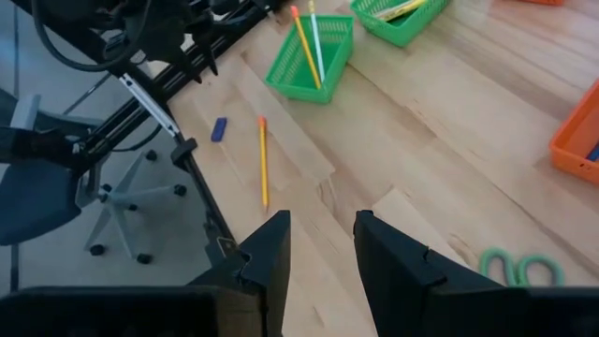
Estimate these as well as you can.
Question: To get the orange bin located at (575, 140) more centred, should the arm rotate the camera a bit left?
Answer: No.

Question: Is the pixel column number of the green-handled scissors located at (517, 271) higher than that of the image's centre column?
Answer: Yes.

